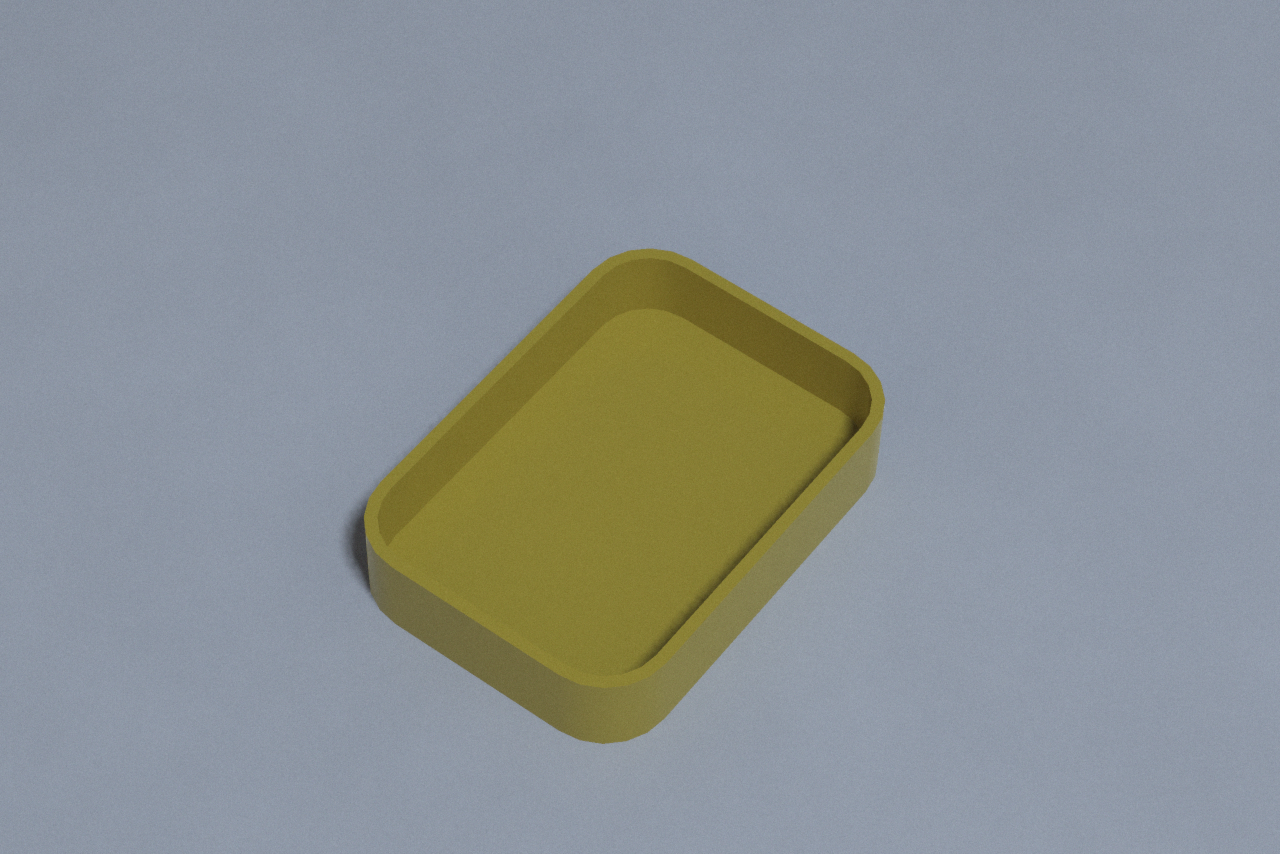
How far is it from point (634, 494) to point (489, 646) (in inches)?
1.94

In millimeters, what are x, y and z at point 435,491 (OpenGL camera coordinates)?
(-38, -12, -621)

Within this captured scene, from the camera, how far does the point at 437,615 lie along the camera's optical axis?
0.595 m

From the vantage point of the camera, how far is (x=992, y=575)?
24.27 inches

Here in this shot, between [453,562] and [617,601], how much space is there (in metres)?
0.031

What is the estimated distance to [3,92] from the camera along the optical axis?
2.251ft

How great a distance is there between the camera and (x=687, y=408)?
0.635 meters

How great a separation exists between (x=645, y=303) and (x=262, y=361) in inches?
2.95

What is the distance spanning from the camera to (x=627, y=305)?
64.8cm

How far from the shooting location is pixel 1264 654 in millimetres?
607

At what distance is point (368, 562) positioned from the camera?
60.4cm

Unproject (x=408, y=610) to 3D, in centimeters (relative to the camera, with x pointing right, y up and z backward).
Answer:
(-4.2, -3.3, -60.1)

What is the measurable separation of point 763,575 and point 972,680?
42 millimetres

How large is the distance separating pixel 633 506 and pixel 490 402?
33mm

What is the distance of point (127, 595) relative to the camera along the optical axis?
611 mm

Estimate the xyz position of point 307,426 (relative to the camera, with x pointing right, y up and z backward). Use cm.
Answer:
(-6.3, 0.0, -63.5)

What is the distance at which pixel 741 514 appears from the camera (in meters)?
0.620

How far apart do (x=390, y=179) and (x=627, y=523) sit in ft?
0.326

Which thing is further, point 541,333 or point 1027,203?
point 1027,203

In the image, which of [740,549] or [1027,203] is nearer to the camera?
[740,549]
